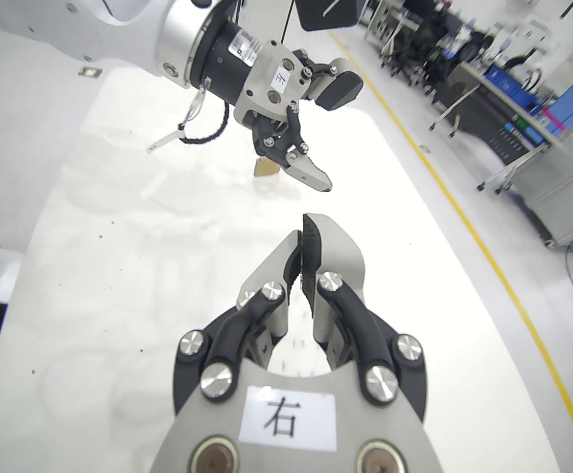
Operator: What's the 3D distance the surface at (x=267, y=339) to the surface at (x=253, y=63)?
Robot: around 0.200m
Operator: Say whether the surface at (x=171, y=93) sits closer to the lens than the surface at (x=151, y=389) does.
Robot: no
Operator: How far into the scene is the surface at (x=483, y=160), counting from the camera?
Robot: around 2.557m
Operator: How far away does the surface at (x=275, y=97) sit from the point where this was shot?
Robot: around 0.184m
Operator: Which of the two, the surface at (x=167, y=284) or the surface at (x=267, y=339), is further from the camera?
Robot: the surface at (x=167, y=284)
Operator: Compute the depth of the surface at (x=253, y=63) in camera coordinates.
Robot: around 0.173m
